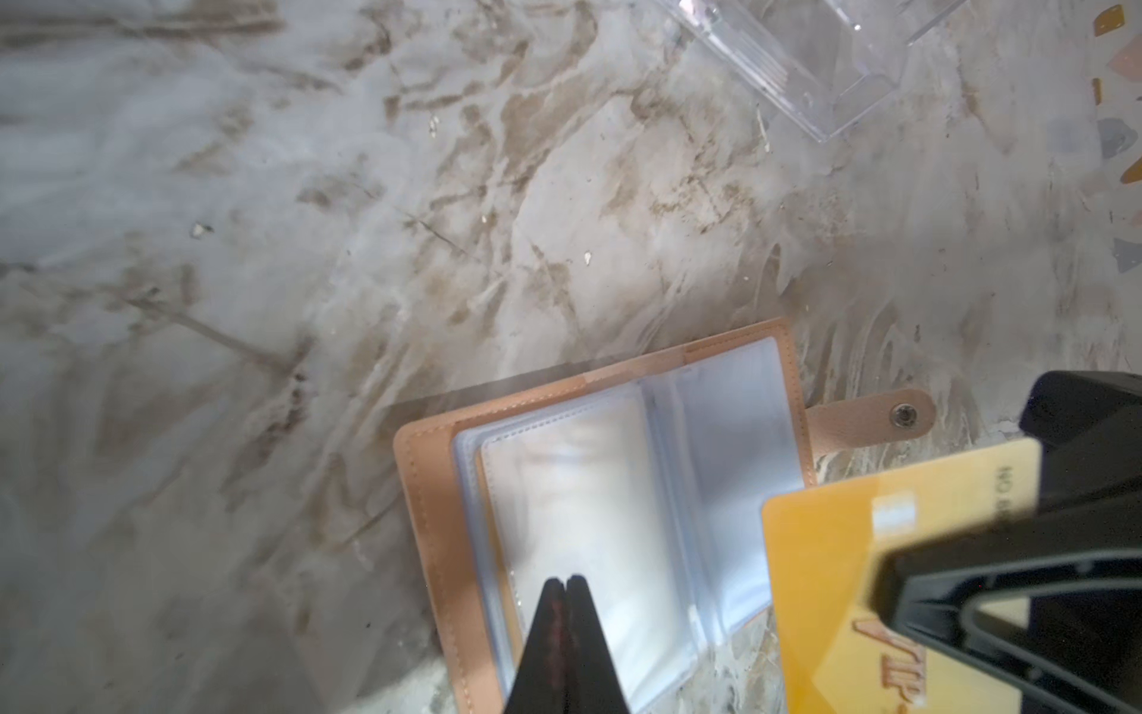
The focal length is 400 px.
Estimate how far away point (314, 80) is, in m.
0.105
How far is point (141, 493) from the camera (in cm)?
8.7
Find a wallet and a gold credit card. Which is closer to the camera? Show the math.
Wallet: at (612, 474), depth ~ 12.6 cm
Gold credit card: at (854, 667), depth ~ 9.5 cm
Compare the depths: 9.5 < 12.6
Closer to the camera: gold credit card
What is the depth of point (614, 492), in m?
0.126
